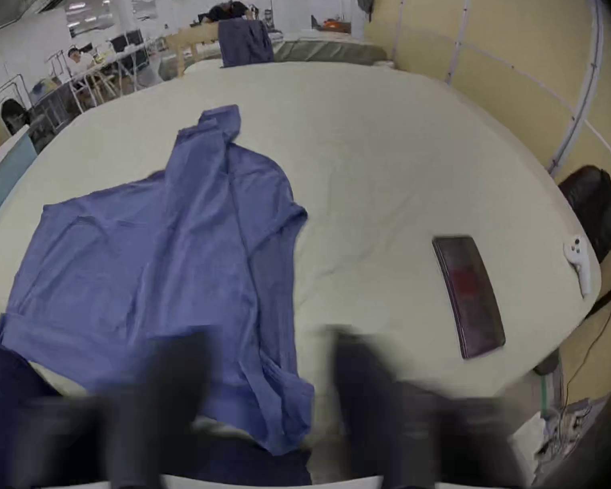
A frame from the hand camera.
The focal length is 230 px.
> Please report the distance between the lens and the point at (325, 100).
It's roughly 0.526 metres from the lens.
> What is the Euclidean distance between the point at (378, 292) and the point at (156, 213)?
Looks like 0.323 metres.
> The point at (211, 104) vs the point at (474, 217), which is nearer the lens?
The nearer one is the point at (474, 217).
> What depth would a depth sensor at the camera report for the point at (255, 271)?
Close to 0.247 metres.
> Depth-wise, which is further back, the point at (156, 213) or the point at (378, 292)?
The point at (156, 213) is further.
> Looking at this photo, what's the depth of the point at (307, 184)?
It's roughly 0.338 metres from the lens.
